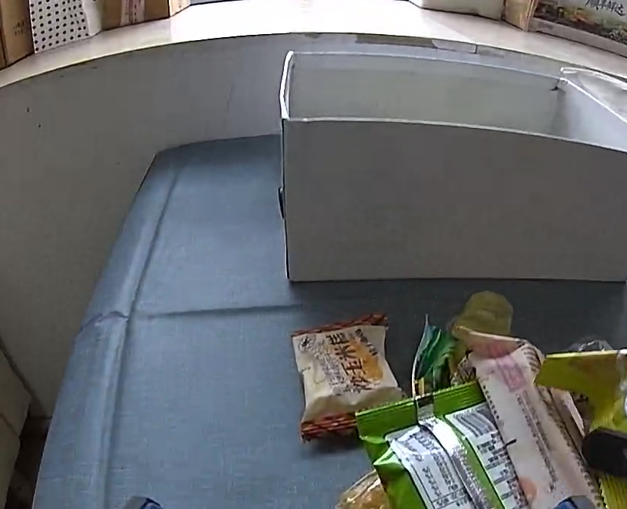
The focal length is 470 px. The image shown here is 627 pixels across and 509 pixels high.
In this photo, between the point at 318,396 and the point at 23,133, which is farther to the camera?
the point at 23,133

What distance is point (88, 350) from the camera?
0.927 ft

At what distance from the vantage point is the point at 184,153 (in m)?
0.528

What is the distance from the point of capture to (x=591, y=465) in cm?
15.5

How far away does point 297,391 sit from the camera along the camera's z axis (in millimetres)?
253

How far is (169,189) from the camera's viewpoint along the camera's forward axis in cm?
45.4

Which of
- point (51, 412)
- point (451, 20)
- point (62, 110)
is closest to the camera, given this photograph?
point (62, 110)

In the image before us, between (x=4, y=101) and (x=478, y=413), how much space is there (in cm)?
61.9

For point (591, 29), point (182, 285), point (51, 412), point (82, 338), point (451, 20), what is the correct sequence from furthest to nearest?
1. point (51, 412)
2. point (591, 29)
3. point (451, 20)
4. point (182, 285)
5. point (82, 338)

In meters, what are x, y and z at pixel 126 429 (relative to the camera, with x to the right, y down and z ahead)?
(-0.107, 0.092, 0.233)

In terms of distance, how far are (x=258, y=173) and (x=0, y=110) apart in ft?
1.203

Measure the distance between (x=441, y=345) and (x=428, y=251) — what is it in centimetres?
10.1

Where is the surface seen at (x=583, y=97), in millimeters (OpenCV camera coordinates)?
(261, -176, 398)

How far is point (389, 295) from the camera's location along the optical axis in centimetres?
31.9

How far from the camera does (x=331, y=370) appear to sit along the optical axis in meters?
0.241

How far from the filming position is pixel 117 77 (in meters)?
0.491

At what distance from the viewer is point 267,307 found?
1.012ft

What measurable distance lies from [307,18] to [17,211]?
473 millimetres

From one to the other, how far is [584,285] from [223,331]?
280mm

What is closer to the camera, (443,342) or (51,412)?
(443,342)

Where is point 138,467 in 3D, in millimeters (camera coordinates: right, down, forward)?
(-95, 106, 214)

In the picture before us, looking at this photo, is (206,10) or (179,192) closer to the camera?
(179,192)

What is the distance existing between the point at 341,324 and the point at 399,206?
0.084 meters
